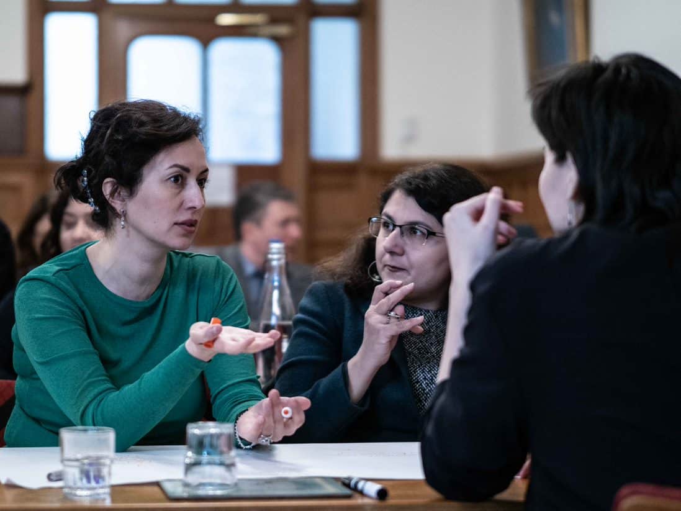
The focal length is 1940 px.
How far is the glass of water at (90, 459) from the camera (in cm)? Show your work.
Edges: (87, 426), (87, 500)
Real span ≈ 8.4 cm
Span in pixels = 500 - 426 = 74 px
Depth = focal length · real span / span in pixels = 1940 · 8.4 / 74 = 220.2 cm
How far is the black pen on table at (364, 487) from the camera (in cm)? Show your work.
Edges: (341, 481), (388, 494)
Real span ≈ 5.6 cm
Span in pixels = √((388 - 341)² + (494 - 481)²) = 49 px
Depth = focal length · real span / span in pixels = 1940 · 5.6 / 49 = 221.7 cm
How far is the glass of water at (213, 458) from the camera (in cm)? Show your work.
Edges: (209, 421), (209, 494)
Real span ≈ 8.2 cm
Span in pixels = 494 - 421 = 73 px
Depth = focal length · real span / span in pixels = 1940 · 8.2 / 73 = 217.9 cm
